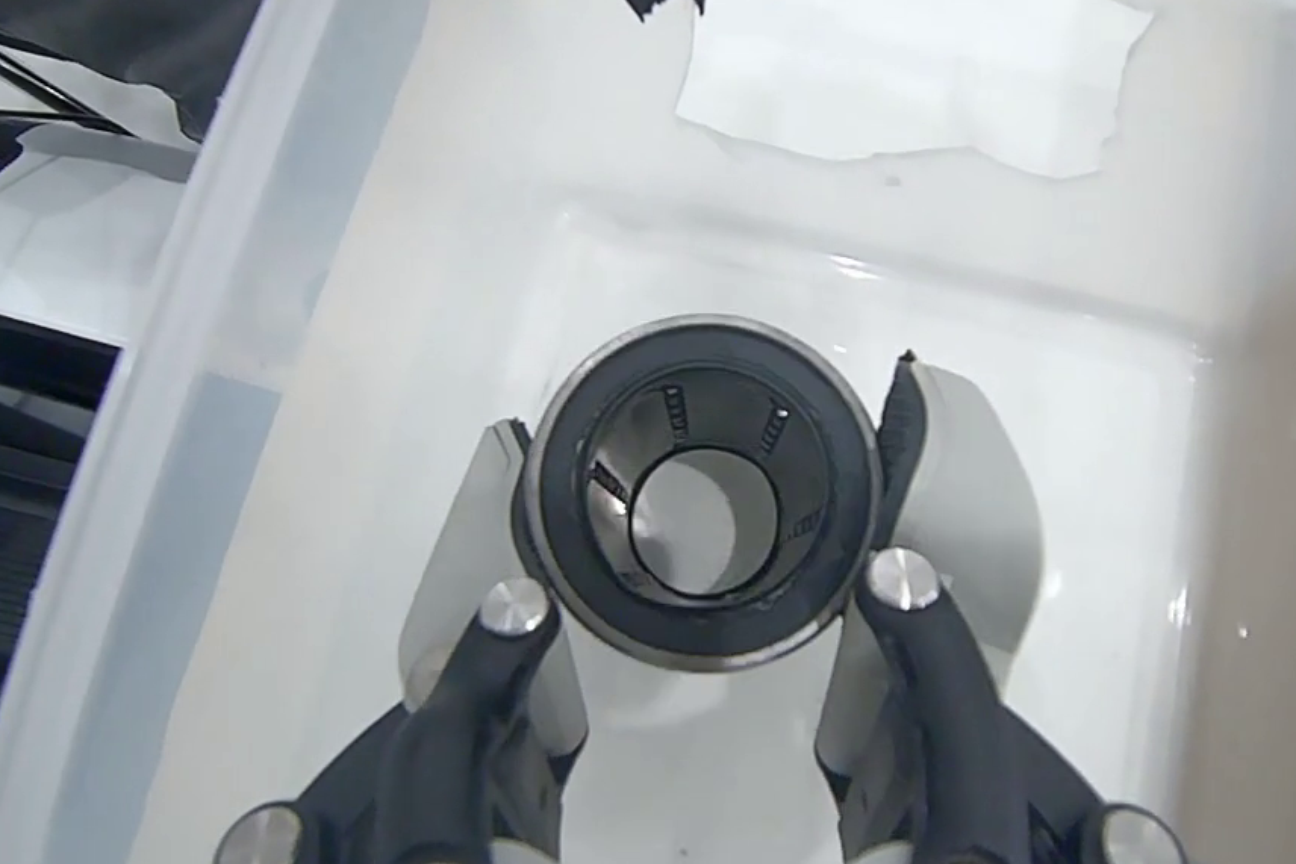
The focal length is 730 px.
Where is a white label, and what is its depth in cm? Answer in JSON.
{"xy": [901, 49], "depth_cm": 11.7}
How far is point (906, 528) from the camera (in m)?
0.099
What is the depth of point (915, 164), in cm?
14.6
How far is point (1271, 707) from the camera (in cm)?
14.1
